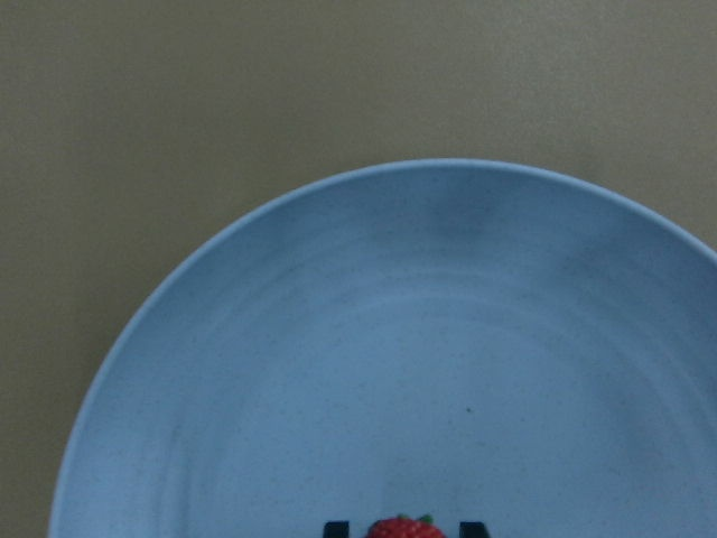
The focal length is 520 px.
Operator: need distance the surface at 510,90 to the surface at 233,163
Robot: 101 mm
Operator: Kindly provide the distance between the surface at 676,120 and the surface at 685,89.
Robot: 12 mm
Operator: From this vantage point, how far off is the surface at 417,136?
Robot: 182 mm
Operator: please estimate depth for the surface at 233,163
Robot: 185 mm
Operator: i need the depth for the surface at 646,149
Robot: 175 mm
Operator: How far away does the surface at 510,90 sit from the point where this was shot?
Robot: 182 mm
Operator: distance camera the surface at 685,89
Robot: 177 mm
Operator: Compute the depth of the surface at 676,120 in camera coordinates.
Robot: 176 mm
